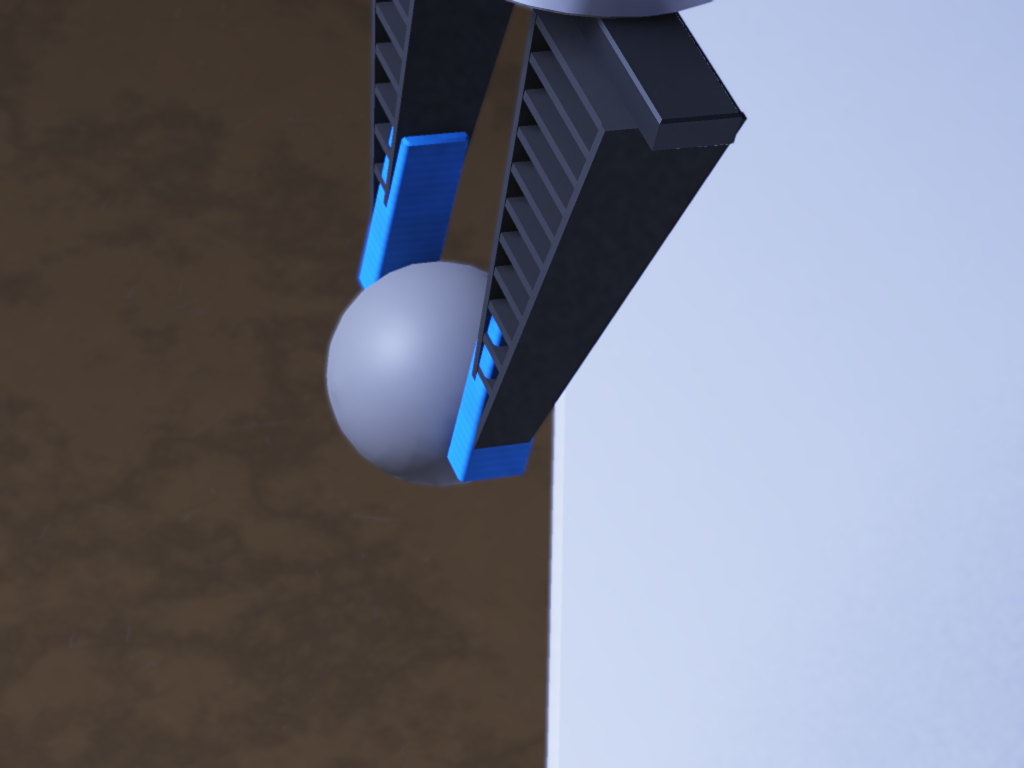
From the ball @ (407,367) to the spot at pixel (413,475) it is 22 millimeters.
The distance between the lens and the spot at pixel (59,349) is 1915 millimeters.
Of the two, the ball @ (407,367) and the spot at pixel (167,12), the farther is the spot at pixel (167,12).
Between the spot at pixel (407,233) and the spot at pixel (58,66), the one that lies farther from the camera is the spot at pixel (58,66).
